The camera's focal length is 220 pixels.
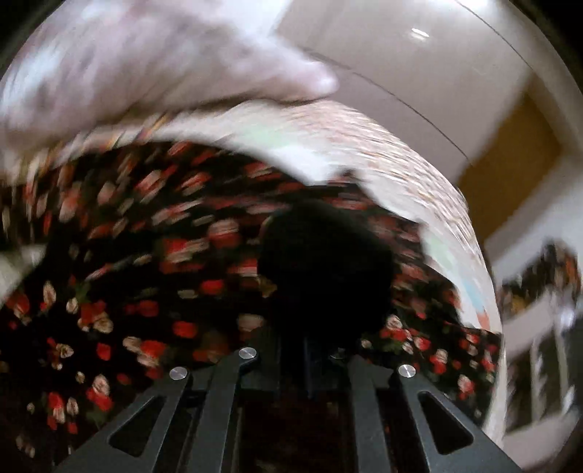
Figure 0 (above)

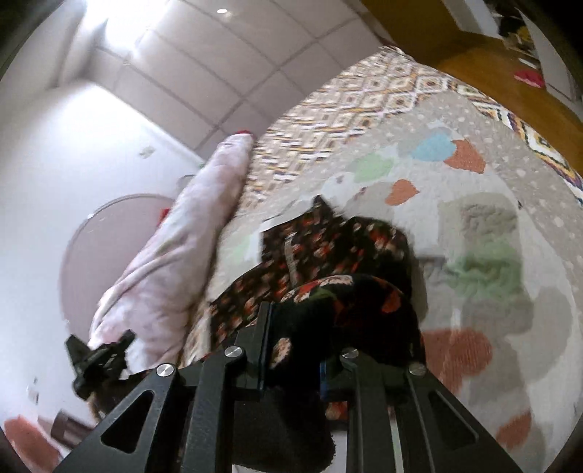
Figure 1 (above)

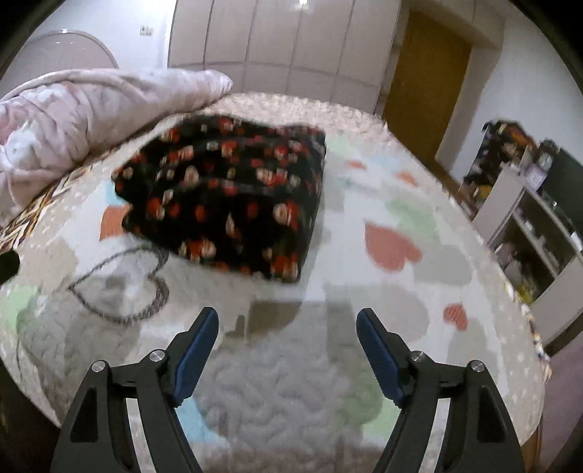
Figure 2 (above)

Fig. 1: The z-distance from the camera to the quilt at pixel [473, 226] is 210 mm.
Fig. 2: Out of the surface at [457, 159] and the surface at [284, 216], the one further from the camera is the surface at [457, 159].
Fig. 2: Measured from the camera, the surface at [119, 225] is 231 mm away.
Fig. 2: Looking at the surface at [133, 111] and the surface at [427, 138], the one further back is the surface at [427, 138].
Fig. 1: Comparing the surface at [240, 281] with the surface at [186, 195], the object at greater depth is the surface at [186, 195].
